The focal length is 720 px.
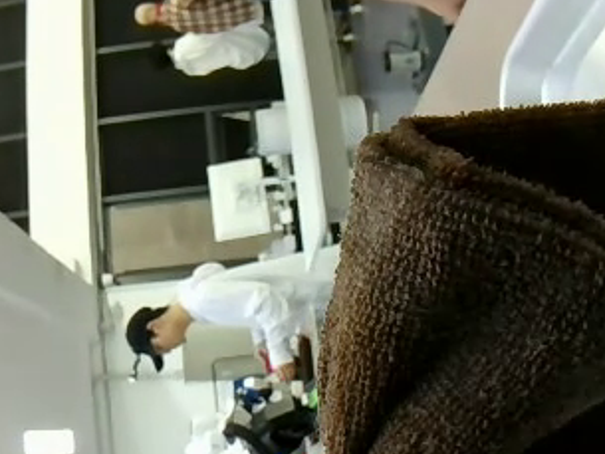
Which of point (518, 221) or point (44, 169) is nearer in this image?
point (518, 221)

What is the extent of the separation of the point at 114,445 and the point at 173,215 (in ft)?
6.512

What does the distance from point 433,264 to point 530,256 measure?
0.015 m

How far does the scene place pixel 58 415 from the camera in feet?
14.550

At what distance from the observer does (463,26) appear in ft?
1.950

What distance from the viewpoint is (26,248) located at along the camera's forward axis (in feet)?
14.739

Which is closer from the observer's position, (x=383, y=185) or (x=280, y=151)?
(x=383, y=185)

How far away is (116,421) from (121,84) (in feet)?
9.579

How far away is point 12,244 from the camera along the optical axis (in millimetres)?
4230

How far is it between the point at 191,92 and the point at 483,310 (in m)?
6.327

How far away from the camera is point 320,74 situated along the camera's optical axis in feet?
6.630

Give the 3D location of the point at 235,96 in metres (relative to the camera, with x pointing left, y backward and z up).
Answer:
(0.576, -6.267, 1.153)

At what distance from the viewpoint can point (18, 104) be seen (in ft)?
19.240

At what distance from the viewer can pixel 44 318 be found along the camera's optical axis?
4575 mm

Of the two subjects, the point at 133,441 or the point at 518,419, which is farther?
the point at 133,441

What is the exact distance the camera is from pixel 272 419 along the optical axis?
110.9 centimetres

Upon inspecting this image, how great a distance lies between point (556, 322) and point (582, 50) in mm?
333

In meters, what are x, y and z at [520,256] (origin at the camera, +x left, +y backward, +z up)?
(-0.033, -0.106, -0.004)

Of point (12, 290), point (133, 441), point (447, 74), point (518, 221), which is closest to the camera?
point (518, 221)

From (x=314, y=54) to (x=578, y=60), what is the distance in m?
1.679

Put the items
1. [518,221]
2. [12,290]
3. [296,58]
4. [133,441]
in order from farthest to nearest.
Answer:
[133,441], [12,290], [296,58], [518,221]

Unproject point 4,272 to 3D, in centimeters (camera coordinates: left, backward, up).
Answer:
(174.1, -399.8, -25.0)

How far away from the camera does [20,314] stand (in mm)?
4158
